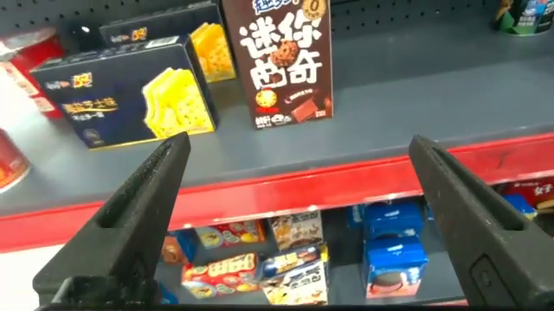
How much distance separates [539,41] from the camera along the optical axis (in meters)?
0.380

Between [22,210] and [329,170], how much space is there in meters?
0.302

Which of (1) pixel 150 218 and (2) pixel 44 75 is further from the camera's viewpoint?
(2) pixel 44 75

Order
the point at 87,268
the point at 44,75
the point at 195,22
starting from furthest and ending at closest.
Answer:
the point at 195,22
the point at 44,75
the point at 87,268

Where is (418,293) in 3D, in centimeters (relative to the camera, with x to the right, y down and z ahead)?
(26.8, 26.1, 54.7)

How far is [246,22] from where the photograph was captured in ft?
0.779

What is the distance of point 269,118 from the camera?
0.304 m

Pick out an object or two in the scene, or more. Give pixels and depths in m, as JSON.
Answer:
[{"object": "brown cookie box", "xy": [281, 60], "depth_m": 0.262}]

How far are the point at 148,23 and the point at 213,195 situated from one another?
0.246 meters

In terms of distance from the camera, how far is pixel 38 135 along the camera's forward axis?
376mm

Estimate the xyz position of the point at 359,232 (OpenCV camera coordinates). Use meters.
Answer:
(0.183, 0.169, 0.644)

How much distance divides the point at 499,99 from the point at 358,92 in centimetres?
14.5

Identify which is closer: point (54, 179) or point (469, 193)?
point (469, 193)

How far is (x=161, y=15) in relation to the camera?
1.171ft

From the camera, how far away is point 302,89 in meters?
0.284

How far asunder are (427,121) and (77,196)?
1.174 feet

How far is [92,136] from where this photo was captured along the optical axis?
1.045ft

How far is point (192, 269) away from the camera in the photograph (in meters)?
0.556
